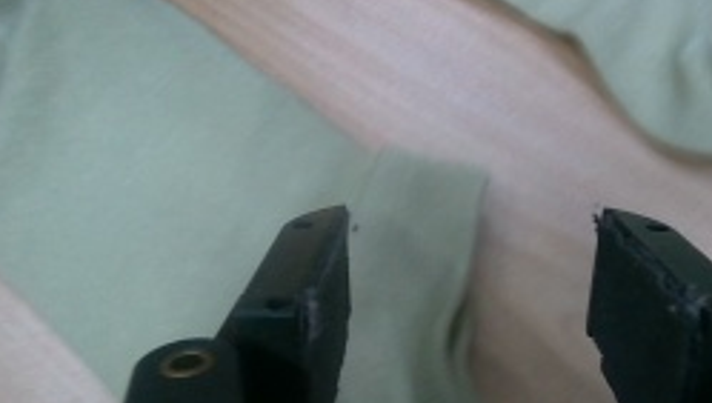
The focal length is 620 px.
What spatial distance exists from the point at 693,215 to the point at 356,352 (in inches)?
3.27

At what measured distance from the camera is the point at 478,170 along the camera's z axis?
5.83 inches

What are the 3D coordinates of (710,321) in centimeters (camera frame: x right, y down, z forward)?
(4.0, 1.4, 6.6)

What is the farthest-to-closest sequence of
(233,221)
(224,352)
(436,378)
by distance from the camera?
1. (233,221)
2. (436,378)
3. (224,352)

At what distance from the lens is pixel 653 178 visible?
5.54 inches

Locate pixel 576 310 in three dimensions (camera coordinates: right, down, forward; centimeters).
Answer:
(4.9, 2.4, 13.3)

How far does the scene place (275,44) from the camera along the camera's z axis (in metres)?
0.17

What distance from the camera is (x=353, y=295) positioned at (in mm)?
140

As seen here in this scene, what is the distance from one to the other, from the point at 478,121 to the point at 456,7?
0.03 meters

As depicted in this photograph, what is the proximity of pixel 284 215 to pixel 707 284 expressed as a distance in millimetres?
98

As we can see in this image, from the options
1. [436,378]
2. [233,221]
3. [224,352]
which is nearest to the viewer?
[224,352]

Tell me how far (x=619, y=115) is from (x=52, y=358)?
0.15 m

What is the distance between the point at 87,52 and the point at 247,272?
79 millimetres

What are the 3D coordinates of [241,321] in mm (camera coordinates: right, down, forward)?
(-13, 14, 73)

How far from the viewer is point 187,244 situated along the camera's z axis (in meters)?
0.15

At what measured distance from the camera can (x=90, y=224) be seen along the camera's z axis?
0.16 meters

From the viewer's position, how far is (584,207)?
5.55 inches

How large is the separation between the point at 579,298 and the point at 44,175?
0.13m

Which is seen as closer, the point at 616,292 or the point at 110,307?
the point at 616,292

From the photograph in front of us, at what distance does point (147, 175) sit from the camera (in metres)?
0.16

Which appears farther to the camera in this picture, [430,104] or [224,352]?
[430,104]

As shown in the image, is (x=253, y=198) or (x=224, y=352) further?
(x=253, y=198)

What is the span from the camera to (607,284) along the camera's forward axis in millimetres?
94
